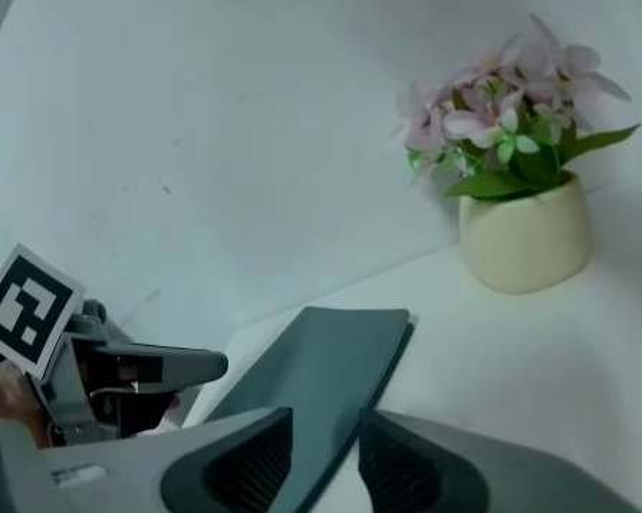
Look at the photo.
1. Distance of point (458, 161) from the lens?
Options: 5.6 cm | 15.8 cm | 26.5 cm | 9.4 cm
15.8 cm
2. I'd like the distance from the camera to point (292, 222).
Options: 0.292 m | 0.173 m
0.292 m
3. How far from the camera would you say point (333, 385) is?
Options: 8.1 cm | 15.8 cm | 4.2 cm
15.8 cm
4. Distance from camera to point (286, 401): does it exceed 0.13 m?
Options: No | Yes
Yes
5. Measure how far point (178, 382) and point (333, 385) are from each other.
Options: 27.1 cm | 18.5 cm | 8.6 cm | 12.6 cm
12.6 cm
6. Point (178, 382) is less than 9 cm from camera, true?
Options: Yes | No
No
